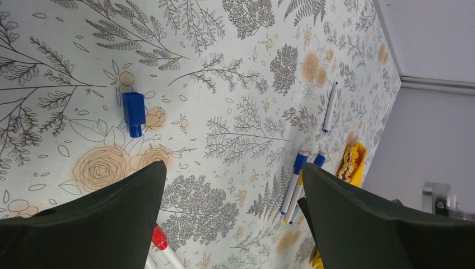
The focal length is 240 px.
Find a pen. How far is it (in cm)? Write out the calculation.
Location: (302, 155)
Edges: (282, 214), (303, 150)
Span in the image = √((303 − 282)² + (214 − 150)²) = 67 px
Physical span ≈ 11.1 cm
Distance from the camera = focal length × physical span ÷ span in the image = 240 × 11.1 ÷ 67 = 39.8 cm
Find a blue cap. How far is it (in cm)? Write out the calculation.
Location: (134, 100)
Edges: (132, 92), (136, 137)
Span in the image = √((136 − 132)² + (137 − 92)²) = 45 px
Physical span ≈ 3.4 cm
Distance from the camera = focal length × physical span ÷ span in the image = 240 × 3.4 ÷ 45 = 18.1 cm
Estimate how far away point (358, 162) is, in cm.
53.8
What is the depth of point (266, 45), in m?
0.27
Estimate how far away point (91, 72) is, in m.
0.16
